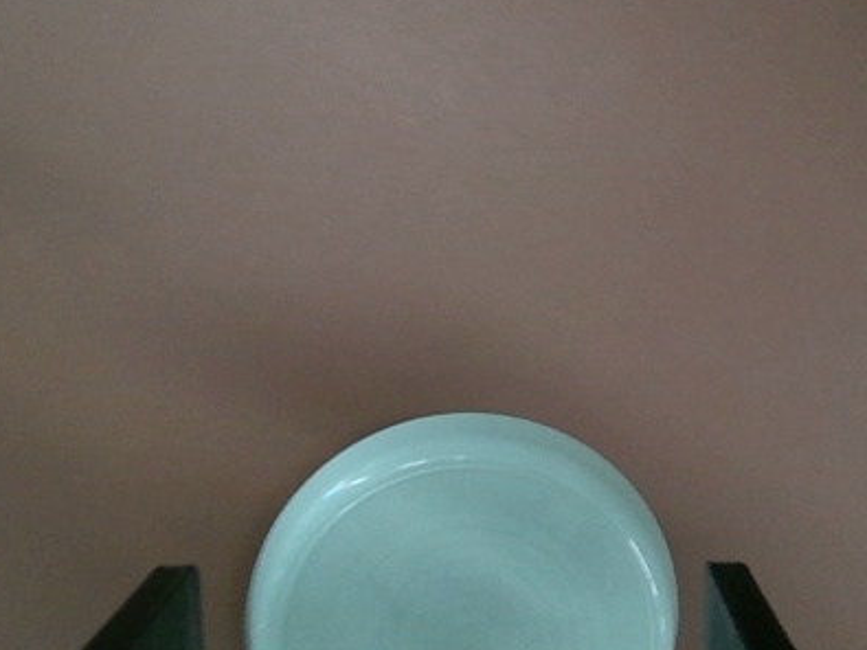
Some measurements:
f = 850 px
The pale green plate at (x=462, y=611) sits 20.1 cm from the gripper's fingertips.
